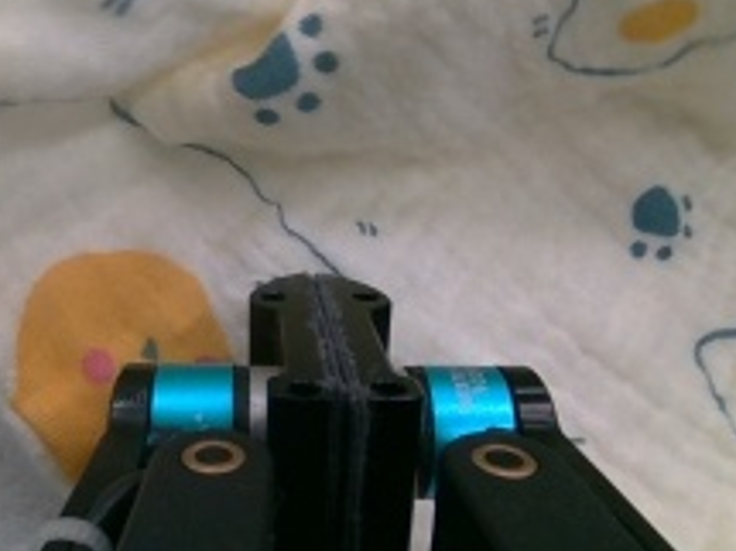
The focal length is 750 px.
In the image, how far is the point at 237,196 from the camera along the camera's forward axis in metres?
0.101

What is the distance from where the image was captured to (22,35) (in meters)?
0.091

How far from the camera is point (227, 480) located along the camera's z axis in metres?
0.065

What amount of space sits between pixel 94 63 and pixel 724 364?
4.29 inches

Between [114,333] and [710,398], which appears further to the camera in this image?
[710,398]

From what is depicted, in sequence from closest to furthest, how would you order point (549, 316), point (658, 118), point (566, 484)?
point (566, 484) → point (549, 316) → point (658, 118)

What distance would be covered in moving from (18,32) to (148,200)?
2.7 cm

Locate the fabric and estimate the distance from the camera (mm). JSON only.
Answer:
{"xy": [470, 152], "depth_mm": 121}

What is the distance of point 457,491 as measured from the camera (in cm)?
6.9

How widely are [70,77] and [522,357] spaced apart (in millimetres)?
73

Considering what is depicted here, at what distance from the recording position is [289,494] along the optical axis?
0.075 m

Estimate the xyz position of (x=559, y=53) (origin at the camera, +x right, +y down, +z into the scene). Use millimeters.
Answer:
(28, -33, 118)

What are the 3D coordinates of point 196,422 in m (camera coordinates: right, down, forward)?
(-0.018, 0.015, 0.075)

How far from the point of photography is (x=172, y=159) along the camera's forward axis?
0.099 metres

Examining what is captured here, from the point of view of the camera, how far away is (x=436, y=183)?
118 mm

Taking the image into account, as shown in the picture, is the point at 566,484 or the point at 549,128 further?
the point at 549,128

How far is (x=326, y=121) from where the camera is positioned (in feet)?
0.340

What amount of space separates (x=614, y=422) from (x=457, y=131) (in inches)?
1.91
